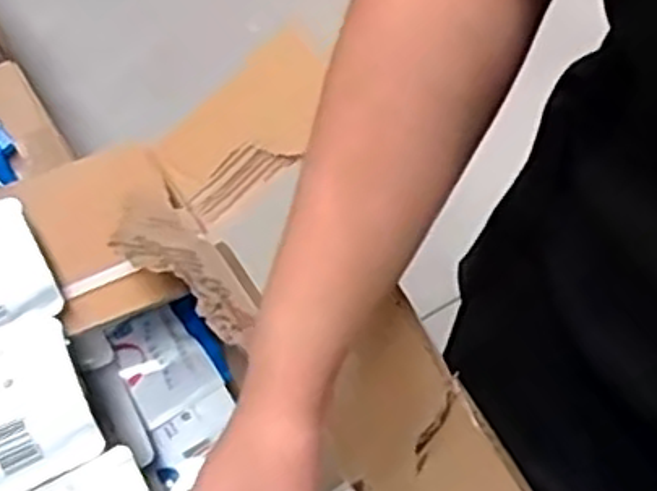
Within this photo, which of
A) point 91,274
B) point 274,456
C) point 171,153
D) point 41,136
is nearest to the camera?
point 274,456

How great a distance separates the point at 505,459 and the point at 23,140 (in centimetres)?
65.8

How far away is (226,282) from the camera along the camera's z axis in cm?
63.8

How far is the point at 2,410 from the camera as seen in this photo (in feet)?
1.795

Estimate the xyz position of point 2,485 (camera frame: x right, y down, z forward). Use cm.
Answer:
(-19.7, 14.5, 54.4)

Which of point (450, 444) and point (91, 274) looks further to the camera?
point (91, 274)

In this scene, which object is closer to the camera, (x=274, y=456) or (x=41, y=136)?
(x=274, y=456)

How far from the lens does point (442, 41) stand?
1.326ft

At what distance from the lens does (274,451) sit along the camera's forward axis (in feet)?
1.509

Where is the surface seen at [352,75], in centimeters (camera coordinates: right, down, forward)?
(1.1, -7.6, 40.9)

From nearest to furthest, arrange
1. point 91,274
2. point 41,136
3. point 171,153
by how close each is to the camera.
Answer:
point 91,274 < point 171,153 < point 41,136

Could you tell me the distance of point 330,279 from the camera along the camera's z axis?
436mm

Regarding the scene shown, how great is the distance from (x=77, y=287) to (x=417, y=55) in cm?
33.9

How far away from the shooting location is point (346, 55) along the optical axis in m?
0.411

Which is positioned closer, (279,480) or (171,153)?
(279,480)

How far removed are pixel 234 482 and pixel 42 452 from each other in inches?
5.74

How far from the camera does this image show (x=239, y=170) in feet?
2.271

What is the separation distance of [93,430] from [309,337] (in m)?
0.195

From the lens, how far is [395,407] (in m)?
0.522

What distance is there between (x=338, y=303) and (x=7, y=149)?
22.69 inches

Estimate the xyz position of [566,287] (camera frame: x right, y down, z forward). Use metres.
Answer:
(0.113, 0.020, 0.441)

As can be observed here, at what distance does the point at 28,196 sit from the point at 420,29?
37.1cm

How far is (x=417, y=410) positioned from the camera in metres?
0.505
